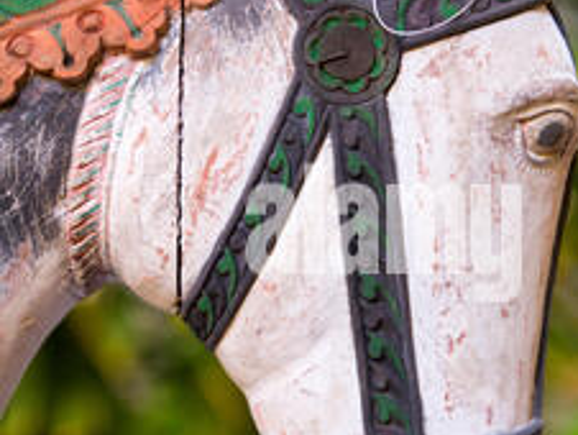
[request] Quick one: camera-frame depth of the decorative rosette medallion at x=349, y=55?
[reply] 1.41 m
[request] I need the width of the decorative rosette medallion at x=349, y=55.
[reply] 0.05 m
